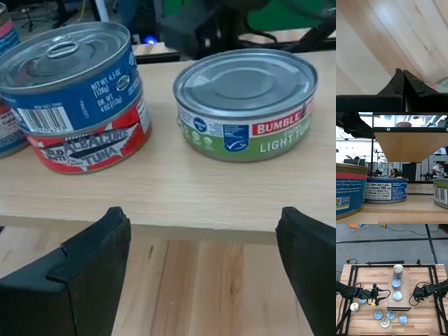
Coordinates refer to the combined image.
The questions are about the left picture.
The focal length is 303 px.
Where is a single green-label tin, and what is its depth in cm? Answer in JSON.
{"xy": [247, 103], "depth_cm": 16.5}
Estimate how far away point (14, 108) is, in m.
0.164
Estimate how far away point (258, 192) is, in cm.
15.8
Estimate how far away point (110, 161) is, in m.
0.190
